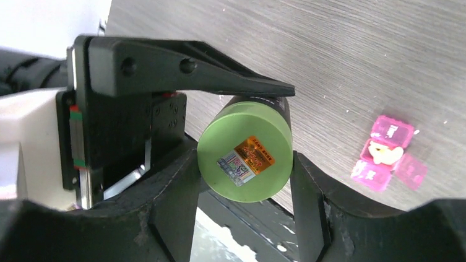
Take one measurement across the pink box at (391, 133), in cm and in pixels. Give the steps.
Real size ≈ 3.1 cm
Edge pixels: (387, 146), (396, 120)
Size in the image = √((396 - 387)² + (146 - 120)²) = 28 px
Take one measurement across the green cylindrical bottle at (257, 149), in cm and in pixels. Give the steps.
Real size ≈ 4.8 cm
Edge pixels: (197, 149), (292, 149)
Size in the image = 292 - 197 = 95 px
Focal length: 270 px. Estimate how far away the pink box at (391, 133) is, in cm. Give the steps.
Distance from the camera = focal length × real size / size in the image = 270 × 3.1 / 28 = 29.9 cm
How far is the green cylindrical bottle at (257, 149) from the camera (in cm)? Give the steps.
Distance from the camera = focal length × real size / size in the image = 270 × 4.8 / 95 = 13.6 cm
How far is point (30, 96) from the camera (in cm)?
11.3
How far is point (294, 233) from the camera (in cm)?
40.3
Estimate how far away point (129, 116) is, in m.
0.14
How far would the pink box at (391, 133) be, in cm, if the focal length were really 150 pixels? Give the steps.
Distance from the camera = focal length × real size / size in the image = 150 × 3.1 / 28 = 16.6 cm
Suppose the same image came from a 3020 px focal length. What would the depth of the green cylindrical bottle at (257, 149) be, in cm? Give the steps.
Distance from the camera = focal length × real size / size in the image = 3020 × 4.8 / 95 = 152.6 cm
